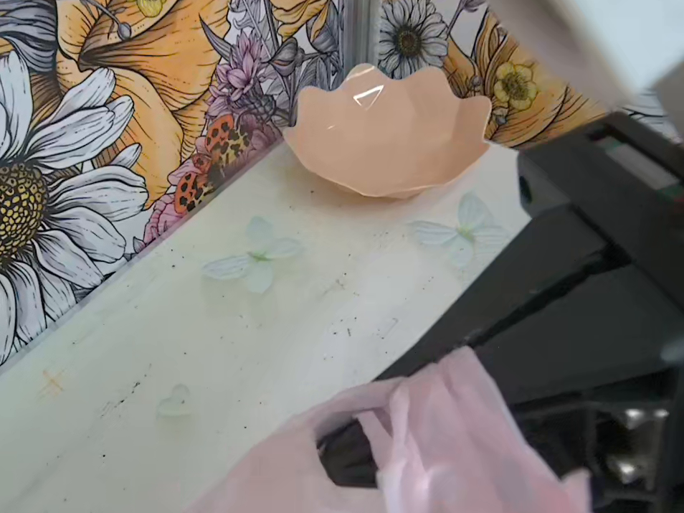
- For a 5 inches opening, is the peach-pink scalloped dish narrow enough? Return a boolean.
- False
